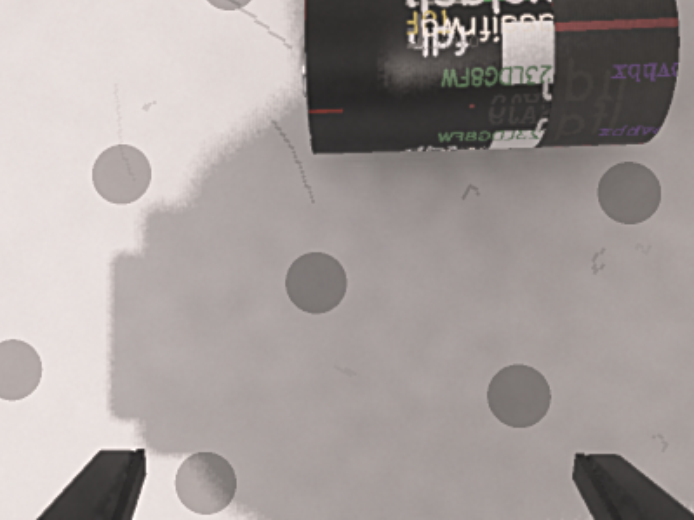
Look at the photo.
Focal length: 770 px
In the wrist camera image, what side-to-side and up-down translation aligns the tool tip with the battery?

2.1 centimetres to the right, 6.2 centimetres up.

In the wrist camera image, what side-to-side and up-down translation aligns the tool tip with the point at (308, 294)?

0.8 centimetres to the left, 1.2 centimetres up.

How far forward until the jaws are level with the battery?

2.1 centimetres.

How far ahead of your fingertips is the point at (308, 294), counting only the way the gripper faces?

3.9 centimetres.

